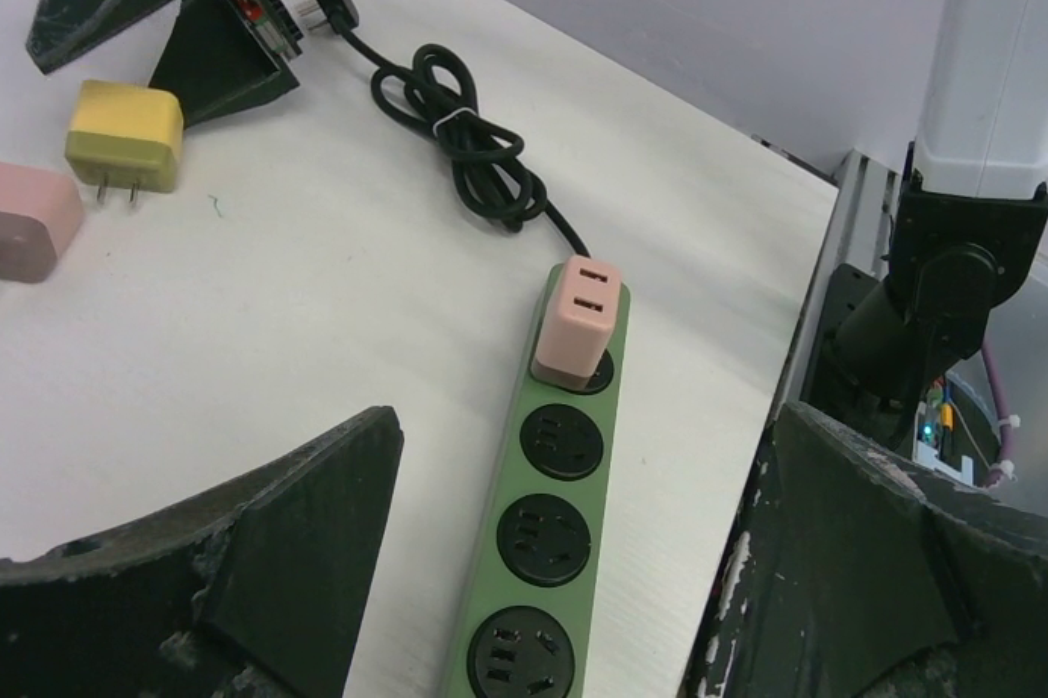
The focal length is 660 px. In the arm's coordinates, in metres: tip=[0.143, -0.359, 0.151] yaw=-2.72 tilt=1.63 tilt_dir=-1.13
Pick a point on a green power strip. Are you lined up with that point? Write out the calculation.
Green power strip: at (521, 638)
Where the gripper would land if it went straight down: (490, 601)
Offset right in the picture ≈ 0.012 m
Offset up in the picture ≈ -0.012 m
Picture right, in the arm's axes = (cos(yaw), sin(yaw)) = (cos(-2.72), sin(-2.72)) = (-0.912, -0.409)
Picture up, in the arm's axes = (-sin(yaw), cos(yaw)) = (0.409, -0.912)
Move = offset right * picture right + offset up * picture up = 0.012 * (-0.912, -0.409) + (-0.012) * (0.409, -0.912) = (-0.016, 0.006) m
Goal = tip + move = (0.143, -0.359) + (-0.016, 0.006) = (0.127, -0.353) m
Length of the move = sqrt((-0.016)^2 + 0.006^2) = 0.017 m
Lined up (within 0.02 m)? 0.017 < 0.02, so yes
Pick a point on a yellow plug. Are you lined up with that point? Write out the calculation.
Yellow plug: at (124, 138)
Where the gripper would land if it went straight down: (490, 601)
Offset right in the picture ≈ -0.198 m
Offset up in the picture ≈ 0.191 m
Picture right, in the arm's axes = (cos(yaw), sin(yaw)) = (cos(-2.72), sin(-2.72)) = (-0.912, -0.409)
Picture up, in the arm's axes = (-sin(yaw), cos(yaw)) = (0.409, -0.912)
Move = offset right * picture right + offset up * picture up = -0.198 * (-0.912, -0.409) + 0.191 * (0.409, -0.912) = (0.259, -0.093) m
Goal = tip + move = (0.143, -0.359) + (0.259, -0.093) = (0.402, -0.452) m
Length of the move = sqrt(0.259^2 + (-0.093)^2) = 0.275 m
Lined up (within 0.02 m)? 0.275 >= 0.02, so no
